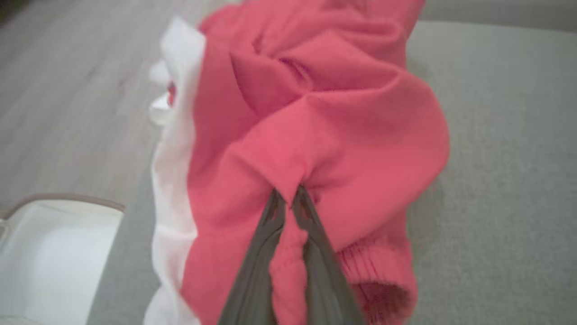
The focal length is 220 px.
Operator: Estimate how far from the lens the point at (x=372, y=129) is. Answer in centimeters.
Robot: It's roughly 11.5 cm from the lens.
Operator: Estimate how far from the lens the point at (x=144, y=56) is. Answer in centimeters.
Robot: It's roughly 86.4 cm from the lens.
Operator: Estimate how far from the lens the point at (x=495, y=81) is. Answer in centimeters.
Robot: It's roughly 17.8 cm from the lens.
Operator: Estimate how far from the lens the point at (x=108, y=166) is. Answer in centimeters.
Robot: It's roughly 64.2 cm from the lens.
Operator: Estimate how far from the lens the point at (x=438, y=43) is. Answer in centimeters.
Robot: It's roughly 21.0 cm from the lens.
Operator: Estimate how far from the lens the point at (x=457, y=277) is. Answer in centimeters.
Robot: It's roughly 11.8 cm from the lens.
